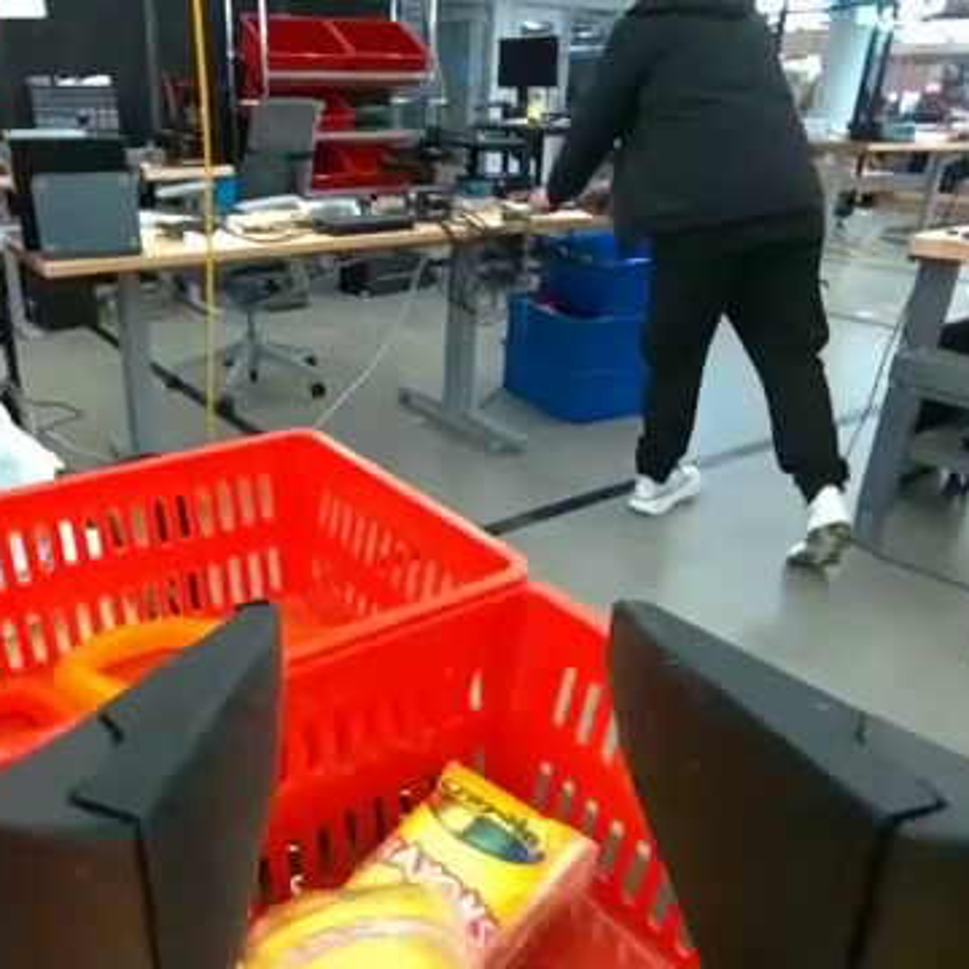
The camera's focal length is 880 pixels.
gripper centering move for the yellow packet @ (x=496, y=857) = 1.7 centimeters to the right, 7.2 centimeters down
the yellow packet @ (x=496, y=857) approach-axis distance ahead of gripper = 3.8 centimeters
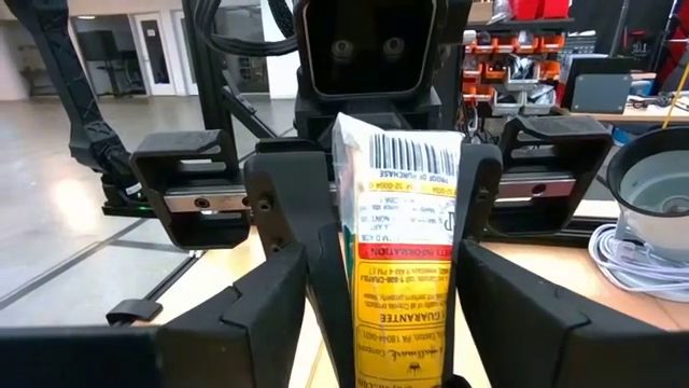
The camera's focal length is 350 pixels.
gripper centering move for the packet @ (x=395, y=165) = 0.2 centimeters to the right, 3.2 centimeters up
